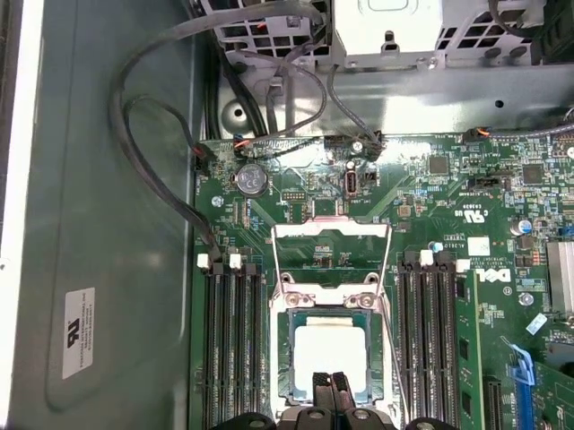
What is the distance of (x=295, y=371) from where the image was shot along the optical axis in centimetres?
21.4

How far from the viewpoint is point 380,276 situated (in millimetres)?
220

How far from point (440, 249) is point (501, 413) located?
0.099 metres

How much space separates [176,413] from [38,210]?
16.4 centimetres

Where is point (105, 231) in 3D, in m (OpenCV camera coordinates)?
(-0.075, 0.005, 0.146)

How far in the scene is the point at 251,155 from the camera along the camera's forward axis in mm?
242

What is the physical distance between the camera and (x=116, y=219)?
153 mm

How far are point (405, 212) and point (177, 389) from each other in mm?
180

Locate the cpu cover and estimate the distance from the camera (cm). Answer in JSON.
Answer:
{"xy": [305, 230], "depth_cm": 18.1}

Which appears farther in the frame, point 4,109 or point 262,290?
point 262,290

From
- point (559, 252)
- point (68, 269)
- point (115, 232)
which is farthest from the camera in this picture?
point (559, 252)

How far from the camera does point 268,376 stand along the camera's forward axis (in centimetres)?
22.2

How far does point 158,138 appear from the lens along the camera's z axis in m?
0.194

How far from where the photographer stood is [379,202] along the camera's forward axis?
0.753ft

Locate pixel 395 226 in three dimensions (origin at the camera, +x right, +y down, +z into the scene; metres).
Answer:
(0.069, 0.004, 0.225)

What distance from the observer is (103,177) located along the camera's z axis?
145 mm

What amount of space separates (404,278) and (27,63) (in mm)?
206
